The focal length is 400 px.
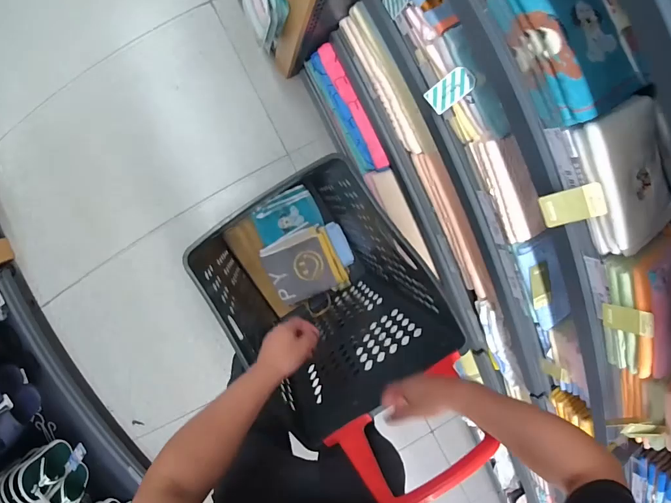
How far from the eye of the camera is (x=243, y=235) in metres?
1.190

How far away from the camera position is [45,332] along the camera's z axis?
120.1cm

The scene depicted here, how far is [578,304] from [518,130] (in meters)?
0.252

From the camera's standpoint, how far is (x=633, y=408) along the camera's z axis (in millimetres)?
486

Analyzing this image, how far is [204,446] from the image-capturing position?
15.68 inches

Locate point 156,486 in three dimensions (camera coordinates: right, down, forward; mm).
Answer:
(-191, 242, 335)

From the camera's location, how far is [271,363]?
1.809 ft

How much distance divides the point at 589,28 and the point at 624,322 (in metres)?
0.361

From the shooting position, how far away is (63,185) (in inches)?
46.69

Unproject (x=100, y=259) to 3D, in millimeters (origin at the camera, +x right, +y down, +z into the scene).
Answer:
(-839, 22, 1248)

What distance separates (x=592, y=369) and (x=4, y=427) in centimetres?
144.1

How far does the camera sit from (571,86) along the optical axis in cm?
32.7

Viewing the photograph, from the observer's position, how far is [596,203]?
0.382m

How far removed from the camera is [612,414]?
1.679 feet

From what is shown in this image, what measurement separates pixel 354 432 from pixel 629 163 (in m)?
0.637

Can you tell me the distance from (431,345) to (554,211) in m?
0.456

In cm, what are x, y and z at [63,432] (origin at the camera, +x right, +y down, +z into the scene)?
(-105.4, 67.6, 115.5)

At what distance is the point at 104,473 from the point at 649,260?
1.739 m
